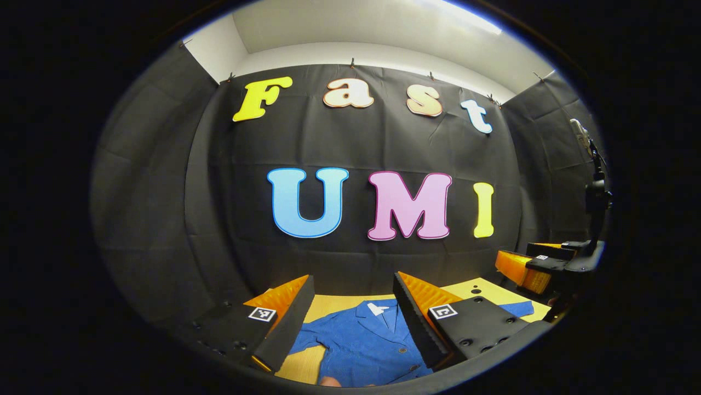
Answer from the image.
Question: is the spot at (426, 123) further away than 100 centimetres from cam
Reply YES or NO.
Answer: NO

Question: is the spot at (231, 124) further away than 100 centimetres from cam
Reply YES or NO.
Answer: NO

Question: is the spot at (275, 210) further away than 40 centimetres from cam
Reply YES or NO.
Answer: YES

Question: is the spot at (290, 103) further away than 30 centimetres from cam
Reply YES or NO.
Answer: YES

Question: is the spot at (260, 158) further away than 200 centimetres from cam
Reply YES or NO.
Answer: NO

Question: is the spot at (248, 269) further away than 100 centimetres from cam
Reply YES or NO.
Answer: NO

